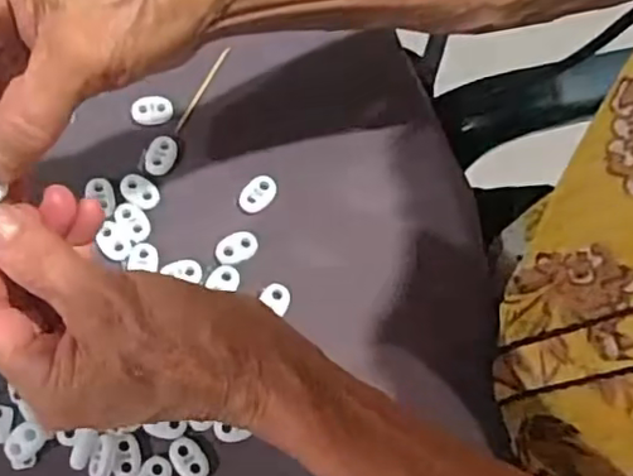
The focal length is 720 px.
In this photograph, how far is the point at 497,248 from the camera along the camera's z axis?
44.5 cm

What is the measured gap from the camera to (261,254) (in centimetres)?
38.1

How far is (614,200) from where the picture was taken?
0.33 meters

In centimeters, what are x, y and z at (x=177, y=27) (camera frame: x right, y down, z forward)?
(-4.6, -6.7, 23.4)

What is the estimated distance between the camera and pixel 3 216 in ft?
0.76

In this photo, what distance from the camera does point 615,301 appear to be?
0.33 m

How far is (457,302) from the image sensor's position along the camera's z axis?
426 millimetres

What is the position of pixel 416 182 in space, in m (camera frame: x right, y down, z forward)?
(0.051, -0.028, 0.417)

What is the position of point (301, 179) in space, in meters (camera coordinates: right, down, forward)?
(-0.010, -0.030, 0.403)

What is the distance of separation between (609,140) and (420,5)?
9.4cm

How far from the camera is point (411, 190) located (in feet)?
1.36

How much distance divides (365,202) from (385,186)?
15 mm

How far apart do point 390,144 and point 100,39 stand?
230 mm

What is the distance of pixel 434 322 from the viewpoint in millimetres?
422

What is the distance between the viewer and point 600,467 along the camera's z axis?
332 mm

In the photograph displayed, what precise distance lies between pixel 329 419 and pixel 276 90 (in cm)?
23.6

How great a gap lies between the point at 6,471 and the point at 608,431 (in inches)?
10.71
